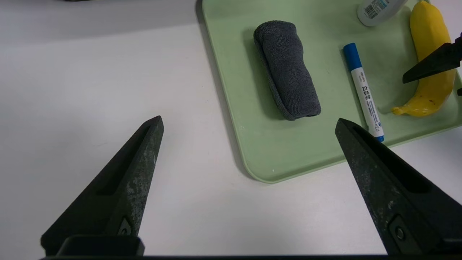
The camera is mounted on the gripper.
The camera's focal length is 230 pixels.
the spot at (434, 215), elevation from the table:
0.22 metres
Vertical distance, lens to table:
0.28 metres
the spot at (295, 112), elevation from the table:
0.04 metres
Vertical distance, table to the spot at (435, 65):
0.07 metres
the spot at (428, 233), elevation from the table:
0.22 metres
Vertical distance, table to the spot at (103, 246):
0.21 metres
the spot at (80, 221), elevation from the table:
0.20 metres
